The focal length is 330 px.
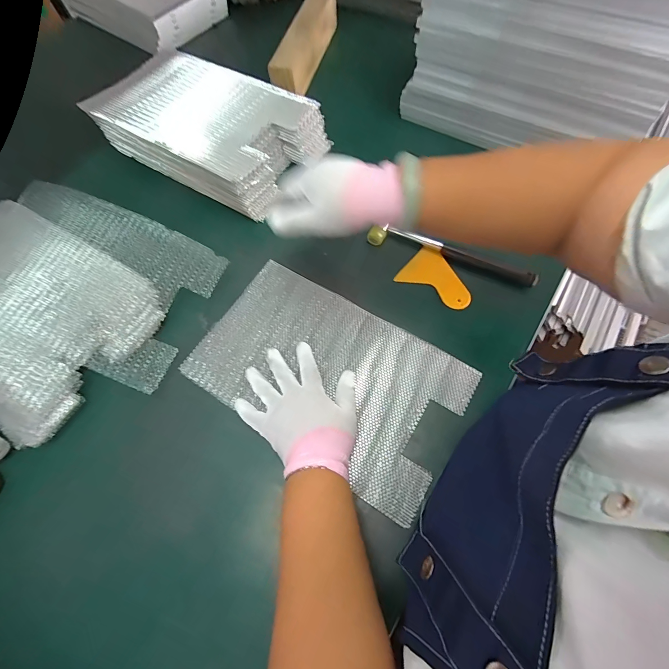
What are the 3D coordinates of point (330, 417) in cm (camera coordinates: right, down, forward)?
(-0.4, 9.2, 36.4)

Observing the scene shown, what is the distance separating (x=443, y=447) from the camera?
37.8 centimetres

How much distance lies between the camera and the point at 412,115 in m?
0.583

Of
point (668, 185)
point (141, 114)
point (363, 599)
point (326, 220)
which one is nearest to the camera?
point (668, 185)

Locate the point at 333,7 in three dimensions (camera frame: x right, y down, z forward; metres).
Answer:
(-0.003, -0.680, 0.684)

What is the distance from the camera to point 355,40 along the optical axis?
754mm

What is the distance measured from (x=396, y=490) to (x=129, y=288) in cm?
40.9

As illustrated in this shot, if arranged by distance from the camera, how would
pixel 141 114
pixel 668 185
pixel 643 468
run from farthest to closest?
pixel 141 114
pixel 668 185
pixel 643 468

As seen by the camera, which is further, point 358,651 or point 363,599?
point 363,599

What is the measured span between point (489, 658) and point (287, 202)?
367 millimetres

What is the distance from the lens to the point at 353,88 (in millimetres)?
806

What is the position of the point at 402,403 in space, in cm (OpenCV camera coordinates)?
(8.3, 8.4, 40.2)

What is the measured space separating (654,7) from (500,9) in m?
0.160

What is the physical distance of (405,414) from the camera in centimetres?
39.6

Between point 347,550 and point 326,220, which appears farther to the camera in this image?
point 326,220

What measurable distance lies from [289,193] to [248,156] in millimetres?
193

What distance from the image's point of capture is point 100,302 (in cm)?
41.6

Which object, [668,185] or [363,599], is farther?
[363,599]

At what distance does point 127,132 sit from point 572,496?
70.0cm

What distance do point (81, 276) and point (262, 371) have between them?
26.3 cm

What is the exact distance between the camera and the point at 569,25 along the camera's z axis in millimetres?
392

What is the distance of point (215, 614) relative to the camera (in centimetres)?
32.5

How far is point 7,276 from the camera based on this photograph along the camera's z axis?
425 mm
